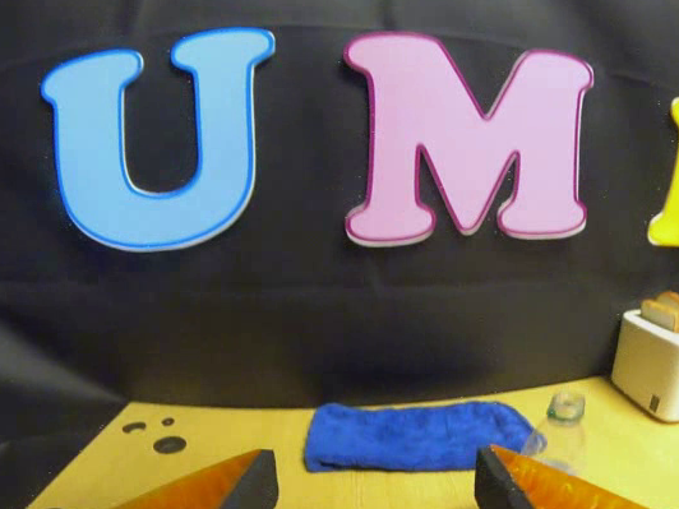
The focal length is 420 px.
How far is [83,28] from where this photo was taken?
0.39 meters

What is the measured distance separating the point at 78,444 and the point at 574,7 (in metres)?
1.17

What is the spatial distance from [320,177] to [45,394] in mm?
661

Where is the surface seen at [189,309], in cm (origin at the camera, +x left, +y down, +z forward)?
(20.4, 8.3, 52.3)

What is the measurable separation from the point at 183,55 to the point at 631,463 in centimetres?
82.3

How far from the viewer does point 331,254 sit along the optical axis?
19.75 inches

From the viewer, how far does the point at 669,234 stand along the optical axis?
0.49m

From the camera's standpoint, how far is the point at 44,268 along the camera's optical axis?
487 mm

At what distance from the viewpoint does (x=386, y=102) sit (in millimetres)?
441

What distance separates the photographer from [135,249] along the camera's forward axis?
0.47m

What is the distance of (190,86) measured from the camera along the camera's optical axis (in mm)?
424

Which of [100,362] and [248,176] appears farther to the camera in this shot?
[100,362]

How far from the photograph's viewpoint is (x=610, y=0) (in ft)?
1.31

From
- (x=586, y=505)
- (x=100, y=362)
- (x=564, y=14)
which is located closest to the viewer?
(x=586, y=505)

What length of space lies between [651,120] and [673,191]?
132 mm

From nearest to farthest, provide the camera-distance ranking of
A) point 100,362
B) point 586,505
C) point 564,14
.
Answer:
point 586,505
point 564,14
point 100,362

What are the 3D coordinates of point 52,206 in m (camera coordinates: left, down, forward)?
(0.391, -0.078, 0.454)

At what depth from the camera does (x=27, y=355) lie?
1.776 feet

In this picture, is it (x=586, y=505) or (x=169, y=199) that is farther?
(x=169, y=199)

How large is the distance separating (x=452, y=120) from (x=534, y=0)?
0.26 metres

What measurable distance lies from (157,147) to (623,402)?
82.6 centimetres

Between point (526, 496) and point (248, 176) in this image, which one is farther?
point (248, 176)

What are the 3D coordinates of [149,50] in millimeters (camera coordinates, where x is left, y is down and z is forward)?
(236, -285, 405)
